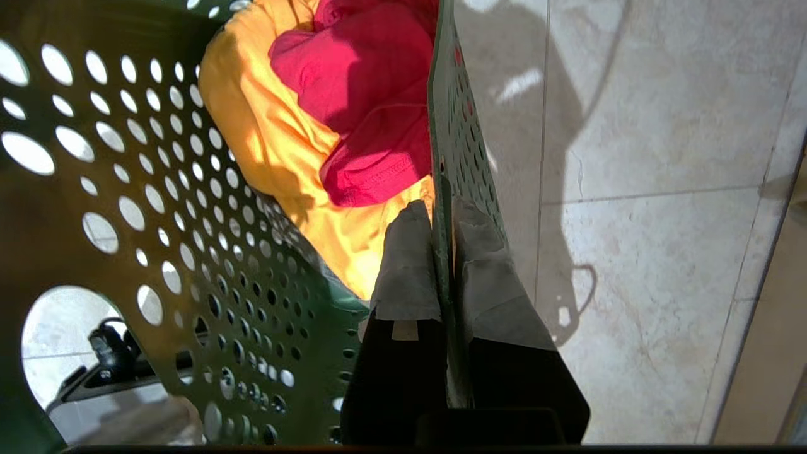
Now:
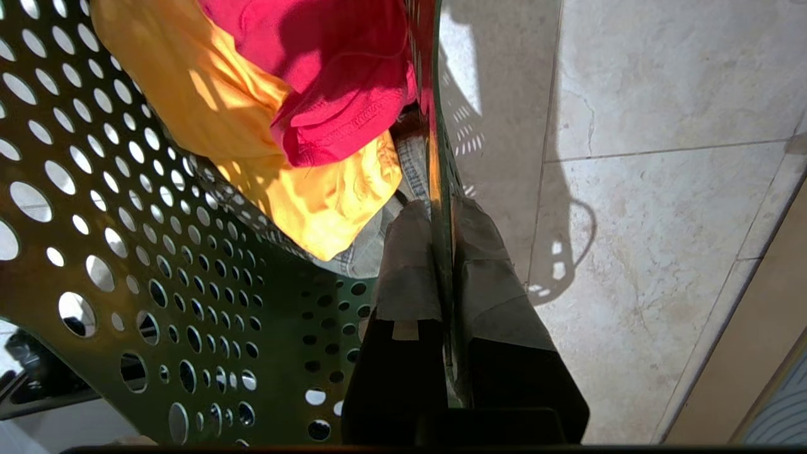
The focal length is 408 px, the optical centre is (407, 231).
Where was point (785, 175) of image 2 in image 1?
[764, 218]
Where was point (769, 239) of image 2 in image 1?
[762, 279]
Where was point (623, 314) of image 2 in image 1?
[630, 354]
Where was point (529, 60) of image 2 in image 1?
[522, 119]
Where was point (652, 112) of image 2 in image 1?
[632, 161]
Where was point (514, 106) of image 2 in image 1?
[512, 157]
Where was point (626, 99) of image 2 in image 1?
[608, 150]
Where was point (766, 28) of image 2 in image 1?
[719, 92]
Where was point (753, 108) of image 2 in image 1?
[722, 158]
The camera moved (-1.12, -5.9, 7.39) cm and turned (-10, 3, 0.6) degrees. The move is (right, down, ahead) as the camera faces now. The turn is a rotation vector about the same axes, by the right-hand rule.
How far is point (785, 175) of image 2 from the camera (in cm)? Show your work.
In image 1: (764, 218)
Lens distortion: small
Without the rotation = (764, 218) rotated by (10, -3, -0.6) degrees = (734, 144)
Parallax in x = 734 - 785 = -51 px
Pixels from centre = 734 - 407 = 327 px
Depth = (focal length × move right - pixels from centre × move ahead) / parallax = (408 × (-1.12) - 327 × 7.39) / (-51) = (-456.96 - 2416.53) / (-51) = -2873.49 / (-51) = 56.3 cm
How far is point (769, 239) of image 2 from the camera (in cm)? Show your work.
In image 1: (762, 279)
Lens distortion: small
Without the rotation = (762, 279) rotated by (10, -3, -0.6) degrees = (725, 204)
Parallax in x = 725 - 769 = -44 px
Pixels from centre = 725 - 407 = 318 px
Depth = (focal length × move right - pixels from centre × move ahead) / parallax = (408 × (-1.12) - 318 × 7.39) / (-44) = (-456.96 - 2350.02) / (-44) = -2806.98 / (-44) = 63.8 cm
